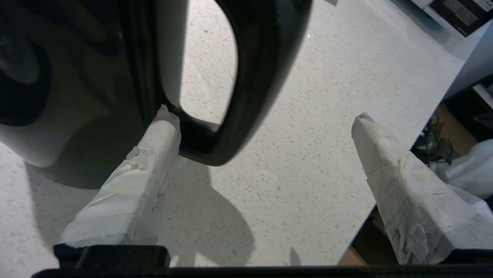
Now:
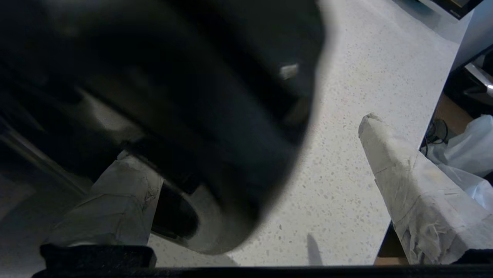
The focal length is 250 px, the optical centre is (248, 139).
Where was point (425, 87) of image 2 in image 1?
[425, 94]
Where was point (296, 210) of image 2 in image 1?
[295, 174]
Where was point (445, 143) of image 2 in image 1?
[448, 162]
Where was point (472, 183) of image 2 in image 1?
[468, 201]
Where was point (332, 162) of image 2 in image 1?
[331, 142]
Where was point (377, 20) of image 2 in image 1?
[388, 29]
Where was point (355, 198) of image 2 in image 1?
[347, 174]
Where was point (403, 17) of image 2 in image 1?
[413, 30]
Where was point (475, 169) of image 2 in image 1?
[476, 191]
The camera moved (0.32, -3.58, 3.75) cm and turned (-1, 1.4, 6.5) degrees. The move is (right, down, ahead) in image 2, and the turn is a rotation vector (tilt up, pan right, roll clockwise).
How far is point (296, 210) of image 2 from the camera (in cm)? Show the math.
Match in image 1: (295, 174)
Lens distortion: small
With the camera's turn undone = (295, 174) rotated by (1, -1.4, -6.5) degrees = (292, 164)
Disparity in y = 164 - 210 = -46 px
Pixels from centre = 164 - 139 = 25 px
Depth = (focal length * move down - pixels from centre * move ahead) / disparity = (250 * (-3.58) - 25 * 3.75) / (-46) = (-895 - 93.75) / (-46) = -988.75 / (-46) = 21.5 cm
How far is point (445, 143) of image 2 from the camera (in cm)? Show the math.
Match in image 1: (448, 162)
Lens distortion: small
With the camera's turn undone = (448, 162) rotated by (1, -1.4, -6.5) degrees = (439, 135)
Disparity in y = 135 - 143 = -8 px, too small to triangulate
Depth by eye: about 121.9 cm
